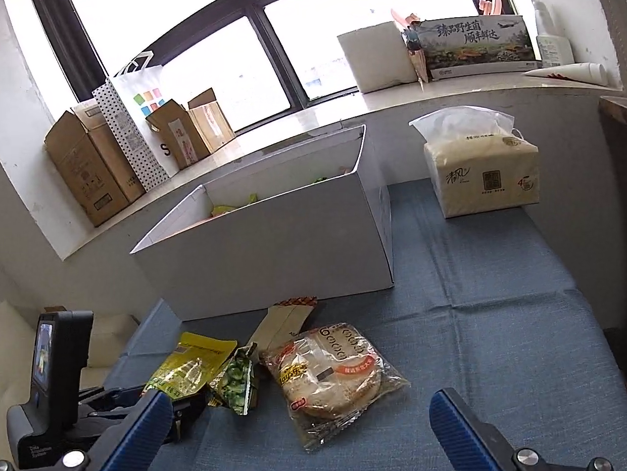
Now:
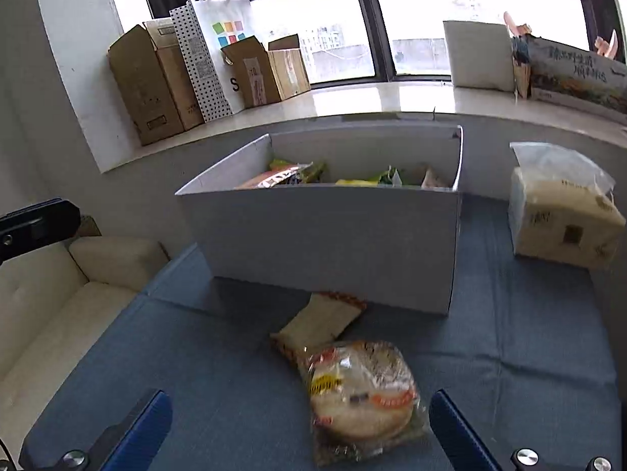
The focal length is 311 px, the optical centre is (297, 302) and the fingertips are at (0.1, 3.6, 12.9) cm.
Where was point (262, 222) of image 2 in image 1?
[208, 255]
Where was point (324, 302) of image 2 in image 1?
[279, 310]
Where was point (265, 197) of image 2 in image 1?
[207, 229]
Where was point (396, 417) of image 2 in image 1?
[365, 381]
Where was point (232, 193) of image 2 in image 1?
[179, 235]
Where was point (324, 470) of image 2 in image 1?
[313, 450]
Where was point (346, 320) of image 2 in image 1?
[301, 318]
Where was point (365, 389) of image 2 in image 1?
[329, 365]
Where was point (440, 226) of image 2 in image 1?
[358, 207]
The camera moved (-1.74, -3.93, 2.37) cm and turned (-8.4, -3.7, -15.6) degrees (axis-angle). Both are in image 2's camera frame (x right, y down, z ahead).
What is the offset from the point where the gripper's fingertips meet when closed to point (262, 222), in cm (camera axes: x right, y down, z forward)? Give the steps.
Same point in image 1: (208, 255)
Lens distortion: small
Corrected for the turn = (208, 255) rotated by (8.4, 3.7, 15.6) degrees = (249, 188)
Shift in y = 188 - 222 = -34 px
Pixels from centre = 188 - 302 = -114 px
Depth = (focal length * move down - pixels from centre * move ahead) / shift = (311 * (-3.93) - (-114) * 2.37) / (-34) = (-1222.23 - (-270.18)) / (-34) = -952.05 / (-34) = 28.0 cm
Right of the camera ≈ -3.2 cm
Down from the camera ≈ -7.4 cm
Offset = (right, down, depth) - fingertips = (-3.2, -7.4, 28.0) - (0.1, 3.6, 12.9) = (-3.3, -11.0, 15.1) cm
Is that point where the fingertips would close? no
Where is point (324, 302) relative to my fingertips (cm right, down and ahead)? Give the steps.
Same point in image 1: (279, 310)
Lens distortion: small
Corrected for the turn = (279, 310) rotated by (8.4, 3.7, 15.6) degrees = (304, 262)
Shift in y = 262 - 302 = -40 px
Pixels from centre = 262 - 302 = -40 px
Depth = (focal length * move down - pixels from centre * move ahead) / shift = (311 * (-3.93) - (-40) * 2.37) / (-40) = (-1222.23 - (-94.8)) / (-40) = -1127.43 / (-40) = 28.2 cm
Right of the camera = (x - centre x) * depth / focal length = (324 - 297) * 28.2 / 311 = 2.4 cm
Down from the camera = (y - centre y) * depth / focal length = (302 - 302) * 28.2 / 311 = 0.0 cm
Offset = (right, down, depth) - fingertips = (2.4, 0.0, 28.2) - (0.1, 3.6, 12.9) = (2.3, -3.6, 15.3) cm
Is that point where the fingertips would close? no
